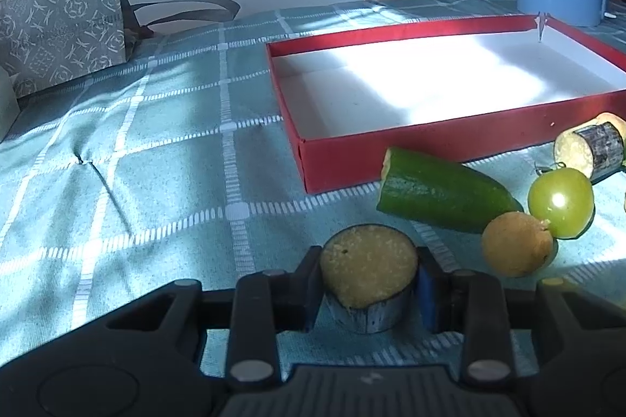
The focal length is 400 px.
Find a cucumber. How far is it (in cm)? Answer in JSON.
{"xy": [424, 188], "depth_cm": 18.7}
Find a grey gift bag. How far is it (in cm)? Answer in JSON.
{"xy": [53, 37], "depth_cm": 37.7}
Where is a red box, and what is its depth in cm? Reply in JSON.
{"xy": [460, 90], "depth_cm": 32.8}
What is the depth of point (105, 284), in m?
0.163
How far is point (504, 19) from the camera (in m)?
0.419
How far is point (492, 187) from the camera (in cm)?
18.9
